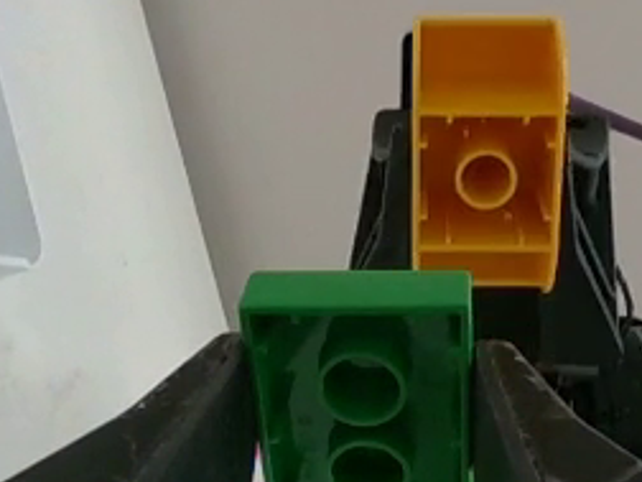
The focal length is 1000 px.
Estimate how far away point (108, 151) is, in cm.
70.2
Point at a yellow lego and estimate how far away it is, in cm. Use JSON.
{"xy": [490, 75], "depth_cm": 21.4}
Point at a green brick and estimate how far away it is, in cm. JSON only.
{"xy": [357, 355], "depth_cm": 14.0}
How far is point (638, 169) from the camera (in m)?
0.86
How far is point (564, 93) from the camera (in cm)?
20.9
